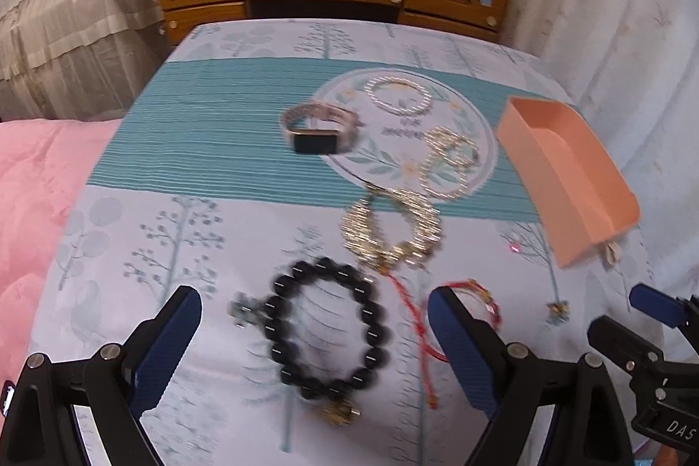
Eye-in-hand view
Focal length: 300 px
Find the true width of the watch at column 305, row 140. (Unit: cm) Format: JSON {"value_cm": 6.9}
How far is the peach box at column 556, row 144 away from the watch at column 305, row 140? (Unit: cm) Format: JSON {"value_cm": 31.1}
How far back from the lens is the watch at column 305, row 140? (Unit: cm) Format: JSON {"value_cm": 25.7}
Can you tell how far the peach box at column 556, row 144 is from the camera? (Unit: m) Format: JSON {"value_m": 0.283}
